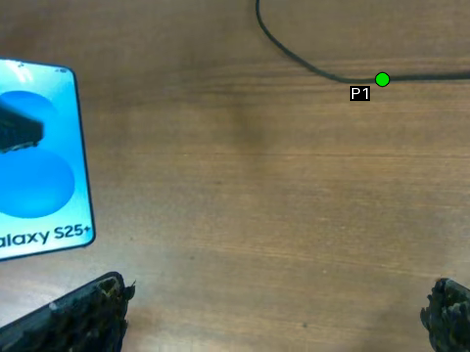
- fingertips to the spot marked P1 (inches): 11.3
